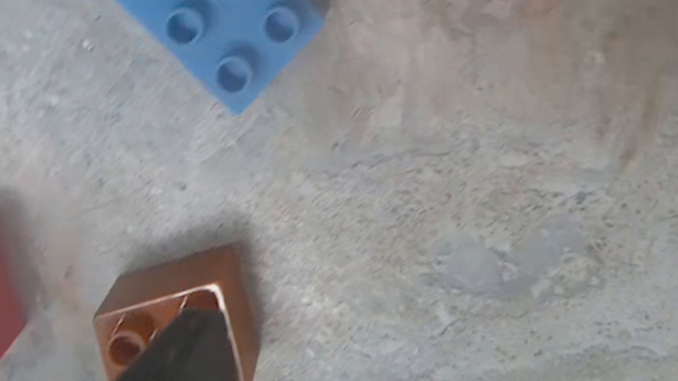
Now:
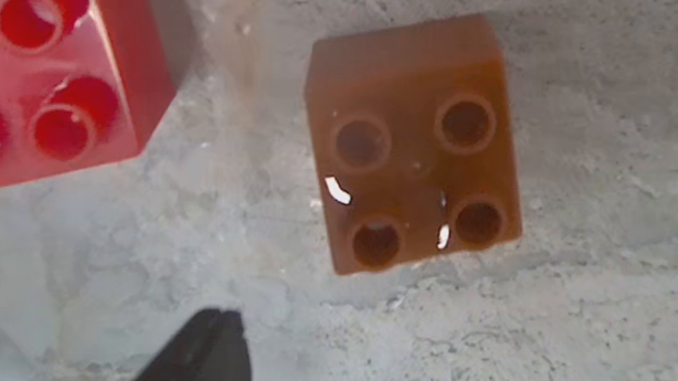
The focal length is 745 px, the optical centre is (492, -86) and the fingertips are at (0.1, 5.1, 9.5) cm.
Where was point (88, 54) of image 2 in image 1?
out of view
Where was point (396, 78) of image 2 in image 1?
[172, 293]
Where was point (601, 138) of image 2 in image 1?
[326, 319]
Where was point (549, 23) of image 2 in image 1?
[278, 244]
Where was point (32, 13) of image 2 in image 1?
out of view
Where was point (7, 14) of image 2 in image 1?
out of view
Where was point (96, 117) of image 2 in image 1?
out of view
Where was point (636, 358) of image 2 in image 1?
out of view
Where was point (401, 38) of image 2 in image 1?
[176, 266]
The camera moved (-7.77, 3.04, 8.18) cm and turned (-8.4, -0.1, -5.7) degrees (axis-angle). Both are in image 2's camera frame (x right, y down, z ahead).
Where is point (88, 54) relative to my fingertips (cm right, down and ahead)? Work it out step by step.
In image 1: out of view, so can't triangulate
Depth by eye ≈ 11.0 cm
Right of the camera ≈ -5.9 cm
Down from the camera ≈ 1.9 cm
From the fingertips = (right, down, depth) - fingertips = (-5.9, 1.9, 11.0) - (0.1, 5.1, 9.5) = (-6.0, -3.2, 1.5) cm
Between the fingers? no
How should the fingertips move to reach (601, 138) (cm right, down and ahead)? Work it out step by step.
In image 1: (326, 319)
Lens distortion: small
With the camera's turn undone = (326, 319) rotated by (8.4, 0.1, 5.7) degrees = (306, 170)
Parallax in x = 306 - 601 = -295 px
Pixels from centre = 306 - 492 = -186 px
Depth = (focal length * move right - pixels from centre * move ahead) / parallax = (745 * (-7.77) - (-186) * 8.18) / (-295) = (-5788.65 - (-1521.48)) / (-295) = -4267.17 / (-295) = 14.5 cm
Right of the camera ≈ 2.1 cm
Down from the camera ≈ 4.1 cm
From the fingertips = (right, down, depth) - fingertips = (2.1, 4.1, 14.5) - (0.1, 5.1, 9.5) = (2.0, -1.0, 5.0) cm
Between the fingers? no
